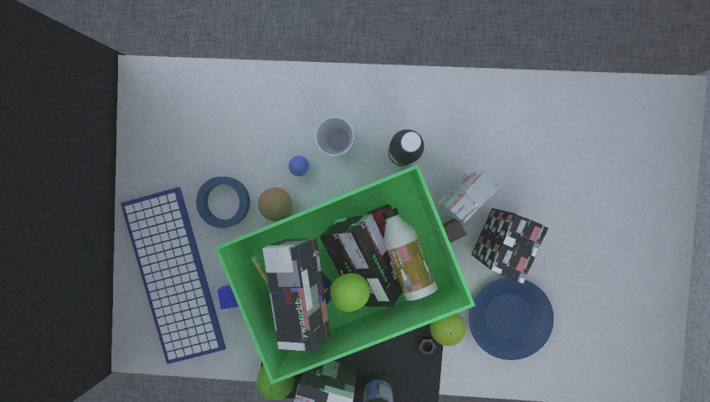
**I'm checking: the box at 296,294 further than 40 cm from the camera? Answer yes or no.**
yes

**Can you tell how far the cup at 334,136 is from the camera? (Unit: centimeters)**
92.0 cm

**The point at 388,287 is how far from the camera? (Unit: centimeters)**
82.8 cm

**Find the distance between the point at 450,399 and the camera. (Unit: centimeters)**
163.6 cm

